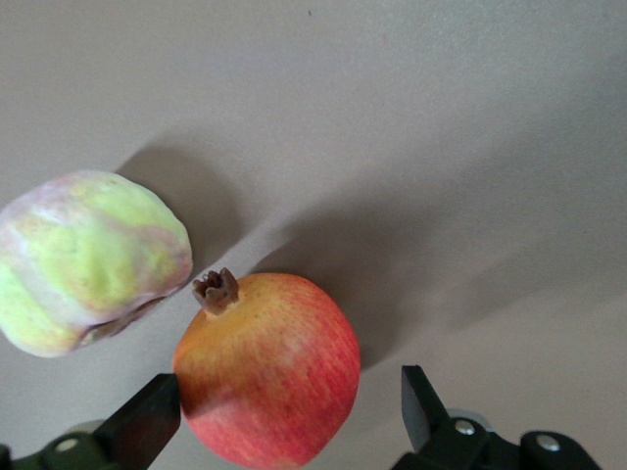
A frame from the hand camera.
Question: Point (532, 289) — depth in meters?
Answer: 0.171 m.

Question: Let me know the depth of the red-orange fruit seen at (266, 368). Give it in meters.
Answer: Close to 0.131 m.

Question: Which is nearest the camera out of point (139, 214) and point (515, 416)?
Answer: The closer one is point (139, 214).

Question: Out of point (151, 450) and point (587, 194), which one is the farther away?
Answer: It's point (587, 194).

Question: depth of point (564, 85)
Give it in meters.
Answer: About 0.145 m.

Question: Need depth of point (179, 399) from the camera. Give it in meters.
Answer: About 0.147 m from the camera.

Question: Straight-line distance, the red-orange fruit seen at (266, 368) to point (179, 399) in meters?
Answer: I get 0.044 m.

